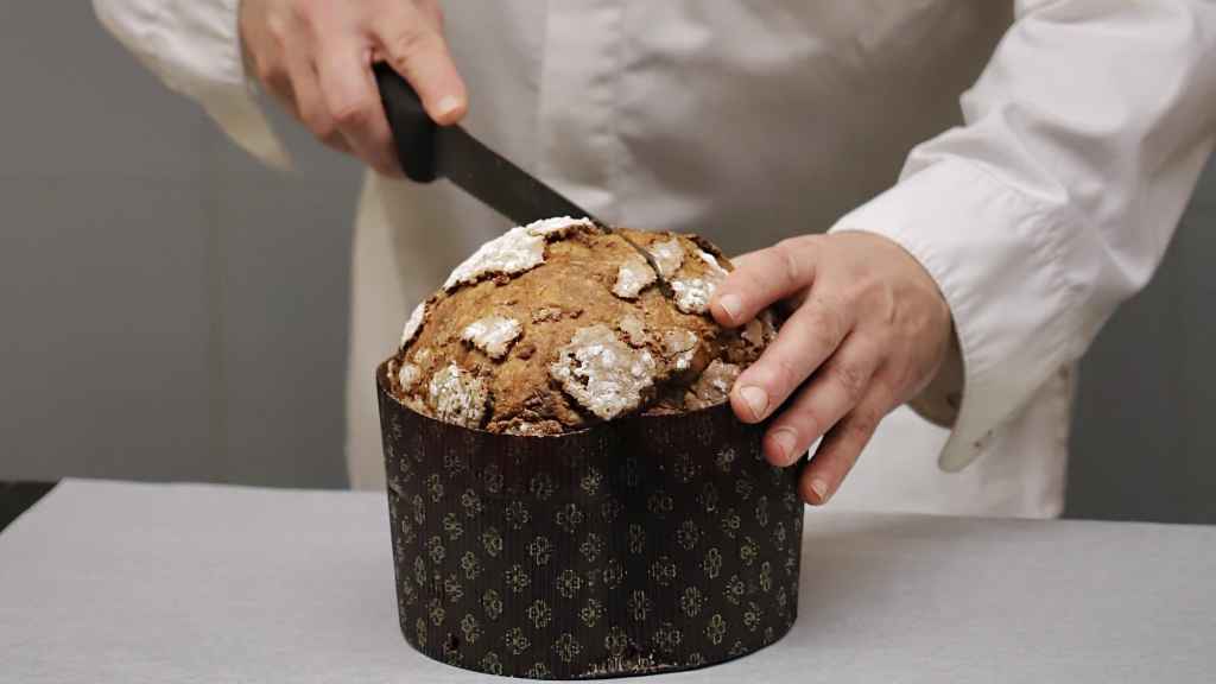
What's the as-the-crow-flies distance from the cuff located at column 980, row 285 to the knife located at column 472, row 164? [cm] 22.7 cm
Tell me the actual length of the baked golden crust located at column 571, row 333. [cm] 14.5 cm
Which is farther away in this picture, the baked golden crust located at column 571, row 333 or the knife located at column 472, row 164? the knife
